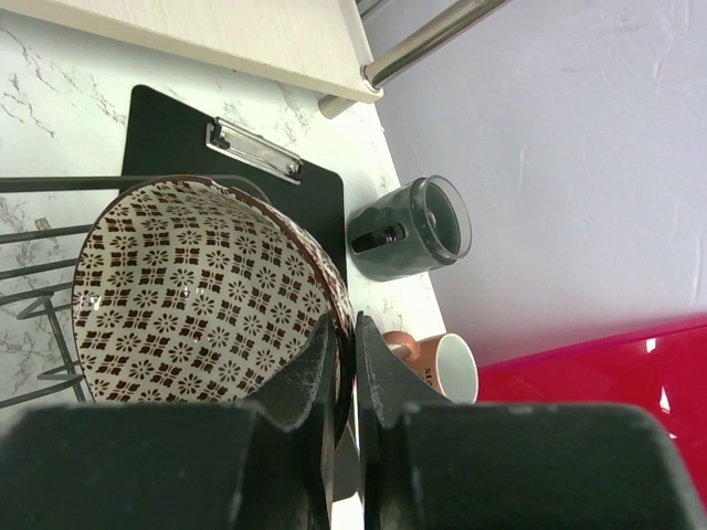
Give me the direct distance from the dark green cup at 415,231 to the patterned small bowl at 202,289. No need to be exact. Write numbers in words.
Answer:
two hundred thirty-seven millimetres
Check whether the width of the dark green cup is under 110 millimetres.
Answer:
yes
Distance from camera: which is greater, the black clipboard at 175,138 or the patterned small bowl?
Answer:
the black clipboard
